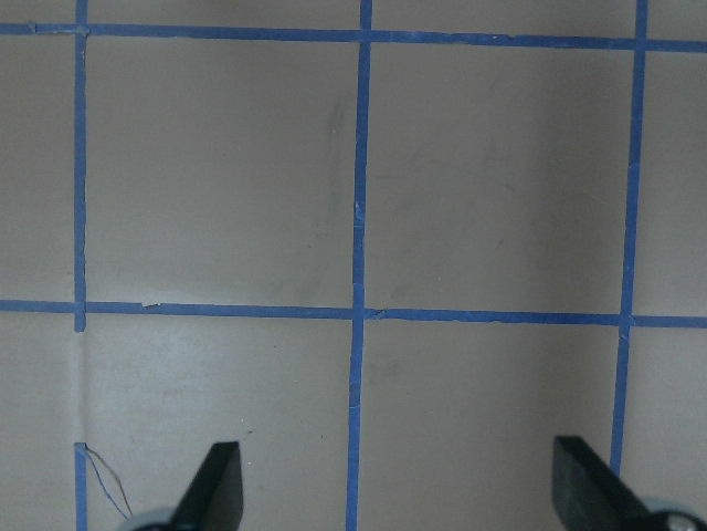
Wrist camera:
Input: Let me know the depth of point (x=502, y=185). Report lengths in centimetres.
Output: Around 44.8 cm.
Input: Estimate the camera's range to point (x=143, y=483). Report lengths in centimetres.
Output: Around 46.6 cm.
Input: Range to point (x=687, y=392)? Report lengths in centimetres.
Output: Around 46.2 cm.
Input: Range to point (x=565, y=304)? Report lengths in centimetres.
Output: Around 45.6 cm.
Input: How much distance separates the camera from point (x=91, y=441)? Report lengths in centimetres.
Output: Around 46.4 cm.
